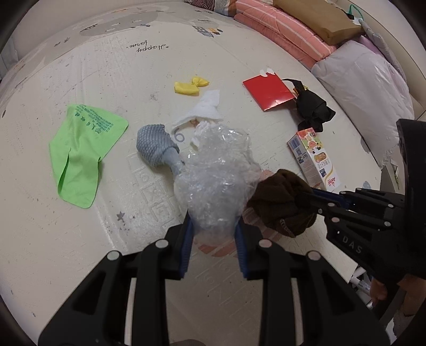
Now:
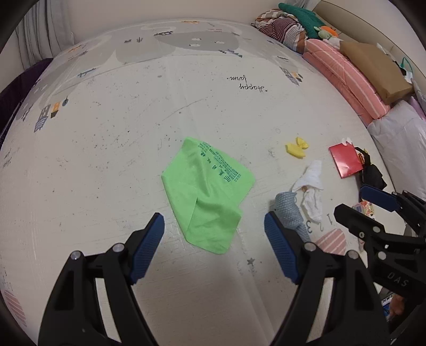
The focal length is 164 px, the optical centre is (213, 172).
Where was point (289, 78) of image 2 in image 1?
[201, 33]
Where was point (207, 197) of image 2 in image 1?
[75, 151]
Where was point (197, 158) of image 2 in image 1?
[72, 119]
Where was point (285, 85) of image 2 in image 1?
[193, 38]
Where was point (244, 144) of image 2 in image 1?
[124, 96]
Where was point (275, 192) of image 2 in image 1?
hidden
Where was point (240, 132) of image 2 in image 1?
[122, 87]
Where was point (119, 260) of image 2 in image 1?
on the gripper
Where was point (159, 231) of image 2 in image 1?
on the gripper
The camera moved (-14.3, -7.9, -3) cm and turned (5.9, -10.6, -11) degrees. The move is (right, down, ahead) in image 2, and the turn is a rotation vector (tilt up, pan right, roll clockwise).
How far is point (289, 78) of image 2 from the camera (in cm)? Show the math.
In image 1: (201, 33)
Lens distortion: too large to triangulate
Estimated depth ≈ 46.0 cm
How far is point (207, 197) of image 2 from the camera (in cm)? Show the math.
In image 1: (75, 151)
Lens distortion: too large to triangulate
Estimated depth ≈ 23.2 cm
